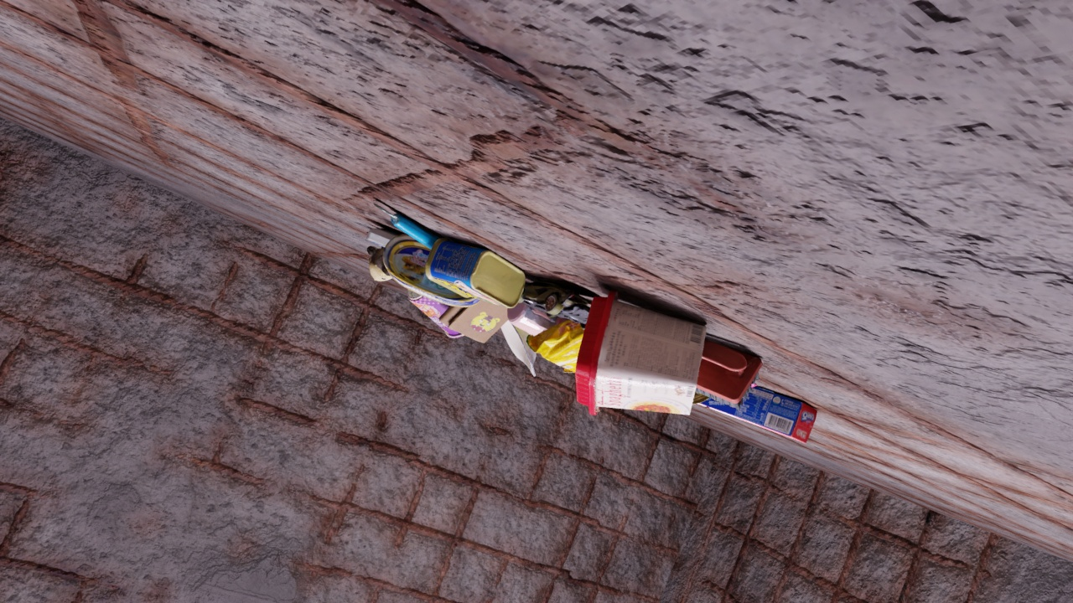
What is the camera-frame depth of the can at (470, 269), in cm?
96.7
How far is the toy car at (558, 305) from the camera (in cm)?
97.6
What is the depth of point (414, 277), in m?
1.034
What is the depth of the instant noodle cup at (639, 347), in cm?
82.9
